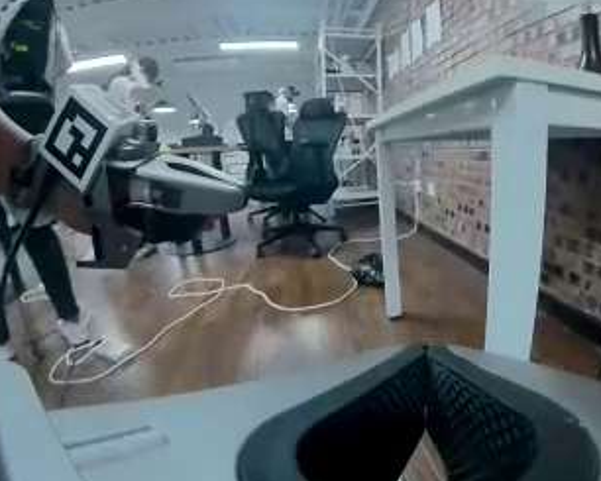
**Which sits closer to the camera, the point at (x=203, y=91) or the point at (x=464, y=195), in this frame?
A. the point at (x=203, y=91) B. the point at (x=464, y=195)**
B

**need distance the point at (x=169, y=264) to the point at (x=499, y=244)
A. 11.1 ft B. 26.1 ft C. 7.2 ft D. 17.0 ft**
C

**From where the camera stands, is the point at (x=499, y=244) or the point at (x=211, y=93) closer?
A. the point at (x=499, y=244) B. the point at (x=211, y=93)**
A

**Under 5 ft from the camera, the point at (x=560, y=260)?
A. Yes B. No**
A

**The point at (x=211, y=93) is how far from the point at (x=560, y=260)?
A. 19.4 ft B. 36.8 ft**
A

